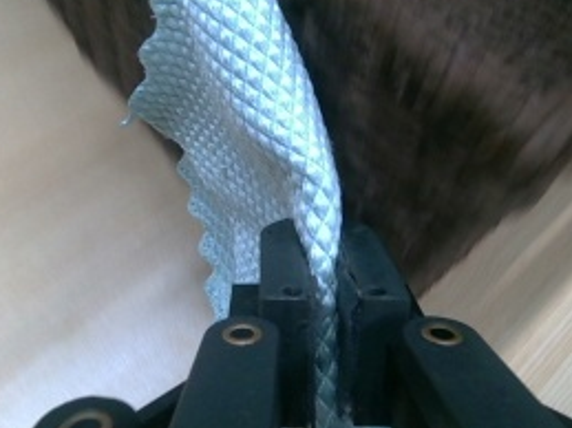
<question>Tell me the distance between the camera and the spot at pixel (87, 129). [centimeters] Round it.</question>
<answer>21</answer>
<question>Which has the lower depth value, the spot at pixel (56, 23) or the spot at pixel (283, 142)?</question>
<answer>spot at pixel (283, 142)</answer>
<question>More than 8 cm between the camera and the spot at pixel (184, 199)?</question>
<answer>Yes</answer>
